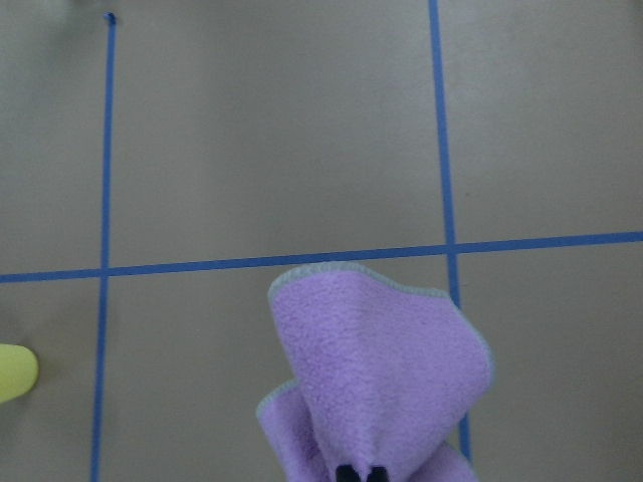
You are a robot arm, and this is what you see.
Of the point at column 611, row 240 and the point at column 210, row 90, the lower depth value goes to the point at column 611, row 240.
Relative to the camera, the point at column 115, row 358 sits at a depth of 52.3 cm.
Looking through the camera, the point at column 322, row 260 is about 50.1 cm away.
